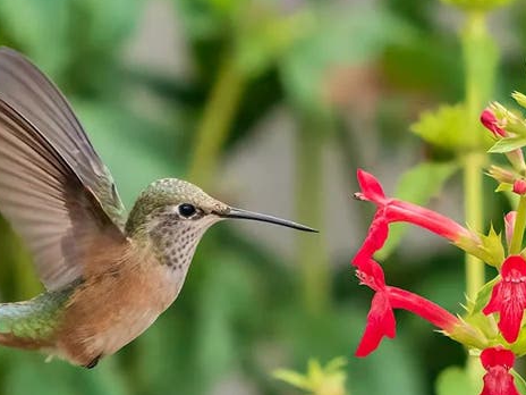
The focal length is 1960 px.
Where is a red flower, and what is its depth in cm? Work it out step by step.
Location: (397, 215)
Edges: (356, 196), (471, 234)
Span in the image = √((471 − 356)² + (234 − 196)²) = 121 px
Actual span ≈ 1.9 cm
Depth = focal length × actual span / span in the image = 1960 × 1.9 / 121 = 30.8 cm
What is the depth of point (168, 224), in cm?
26.8
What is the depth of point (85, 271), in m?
0.294
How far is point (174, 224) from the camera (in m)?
0.267
